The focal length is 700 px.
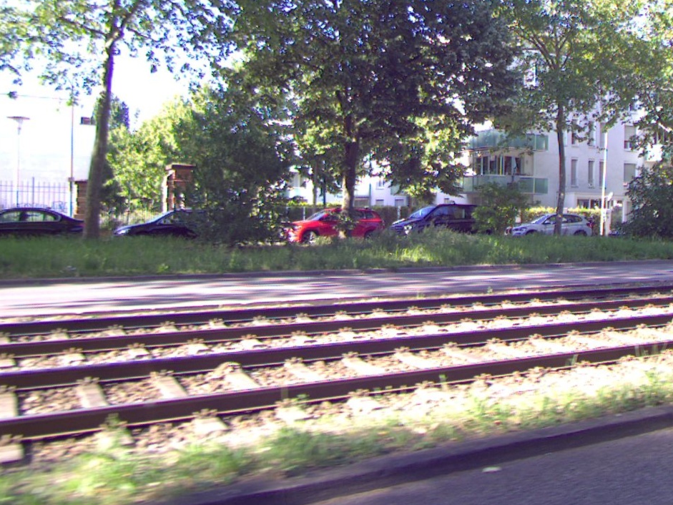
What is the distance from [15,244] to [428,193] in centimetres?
3013

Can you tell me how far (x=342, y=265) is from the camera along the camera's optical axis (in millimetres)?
19233

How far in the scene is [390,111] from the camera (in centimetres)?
2476

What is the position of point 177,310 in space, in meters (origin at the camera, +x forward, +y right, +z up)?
(10.03, -2.15, -0.75)

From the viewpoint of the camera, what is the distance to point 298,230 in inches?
1079

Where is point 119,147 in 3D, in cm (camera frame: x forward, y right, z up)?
(3719, -1098, 520)

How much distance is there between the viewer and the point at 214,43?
966 inches

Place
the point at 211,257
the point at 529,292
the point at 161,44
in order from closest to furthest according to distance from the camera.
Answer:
the point at 529,292 → the point at 211,257 → the point at 161,44

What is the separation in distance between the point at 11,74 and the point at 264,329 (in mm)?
15229

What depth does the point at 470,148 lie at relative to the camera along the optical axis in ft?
156

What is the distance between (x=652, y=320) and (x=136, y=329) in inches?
271

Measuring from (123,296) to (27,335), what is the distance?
2.83m

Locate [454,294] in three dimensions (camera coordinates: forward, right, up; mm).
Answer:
(11929, 2024, -686)

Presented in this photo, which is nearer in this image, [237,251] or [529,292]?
[529,292]

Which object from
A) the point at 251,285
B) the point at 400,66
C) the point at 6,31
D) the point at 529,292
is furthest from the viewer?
the point at 400,66

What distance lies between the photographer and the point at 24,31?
20.6m

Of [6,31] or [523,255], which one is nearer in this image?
[6,31]

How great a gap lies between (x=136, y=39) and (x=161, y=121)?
4932 centimetres

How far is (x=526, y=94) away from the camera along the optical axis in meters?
29.4

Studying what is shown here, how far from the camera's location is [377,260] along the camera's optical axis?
20.0 meters

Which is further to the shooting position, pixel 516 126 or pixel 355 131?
pixel 516 126

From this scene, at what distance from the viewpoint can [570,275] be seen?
15381 mm

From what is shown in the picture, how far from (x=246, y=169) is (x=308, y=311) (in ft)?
38.0
